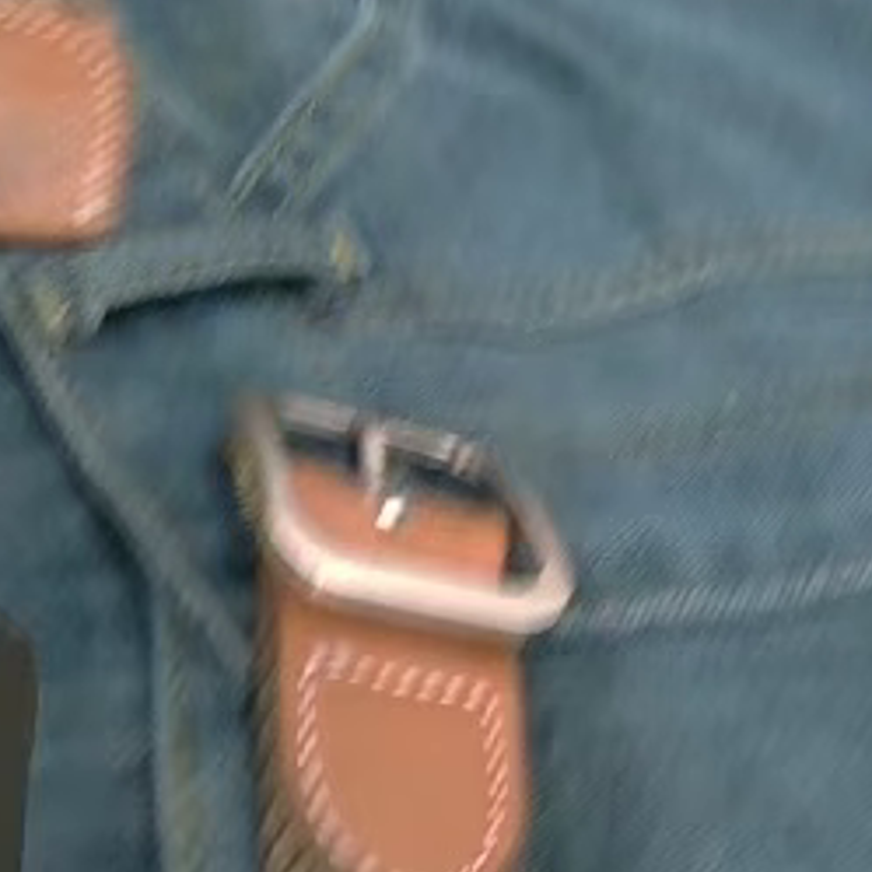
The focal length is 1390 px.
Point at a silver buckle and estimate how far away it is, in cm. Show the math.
Position in the image: (513, 607)
Endpoints: (246, 482), (569, 563)
Apparent span = sqrt((569 - 246)^2 + (563 - 482)^2) = 333 px
Actual span: about 4.3 cm
Distance from the camera = focal length * actual span / apparent span = 1390 * 4.3 / 333 = 17.9 cm
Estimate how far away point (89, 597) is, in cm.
18.4
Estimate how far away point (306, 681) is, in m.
0.158
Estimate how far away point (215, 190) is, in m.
0.236
